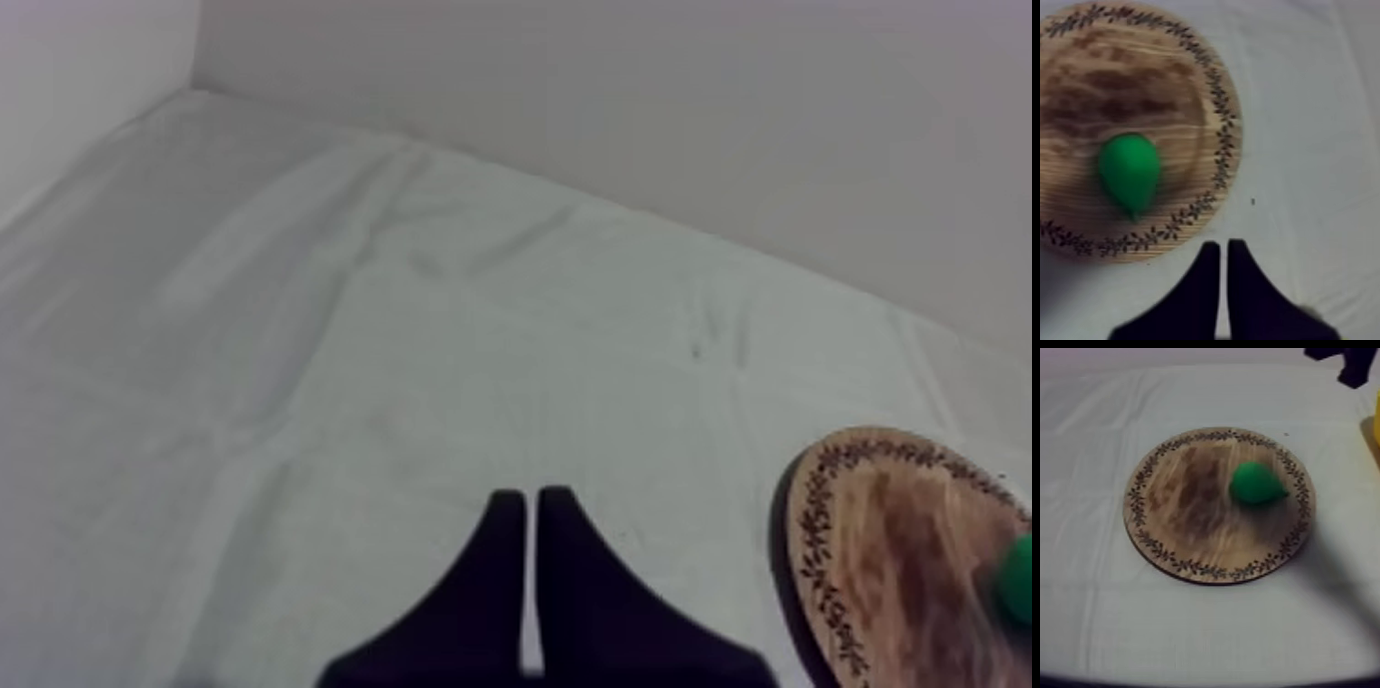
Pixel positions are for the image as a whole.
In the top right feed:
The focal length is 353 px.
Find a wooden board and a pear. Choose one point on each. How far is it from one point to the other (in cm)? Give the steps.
Wooden board: pixel (1052, 100), depth ≈ 33.9 cm
Pear: pixel (1129, 173), depth ≈ 32.6 cm
Difference across the image ≈ 12.6 cm
Depth difference = 33.9 − 32.6 = 1.3 cm
Total distance = √(difference across the image² + depth difference²) = √(12.6² + 1.3²) = 12.7 cm
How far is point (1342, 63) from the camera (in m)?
0.510
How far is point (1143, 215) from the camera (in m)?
0.373
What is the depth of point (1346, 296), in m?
0.502
